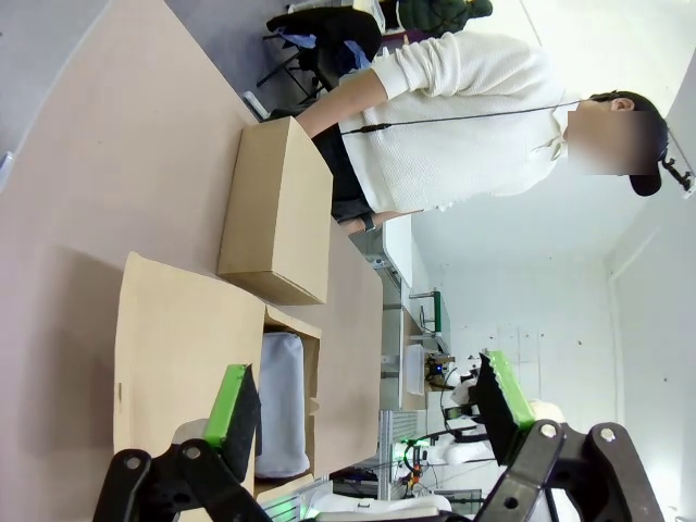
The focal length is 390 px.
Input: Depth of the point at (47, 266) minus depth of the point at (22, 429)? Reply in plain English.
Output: My estimate is 6.1 centimetres.
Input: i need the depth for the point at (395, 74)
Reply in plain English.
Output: I'd say 79.4 centimetres.
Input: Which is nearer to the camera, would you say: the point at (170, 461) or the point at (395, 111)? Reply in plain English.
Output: The point at (170, 461).
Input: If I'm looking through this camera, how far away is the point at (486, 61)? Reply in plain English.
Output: It's 74.9 centimetres away.
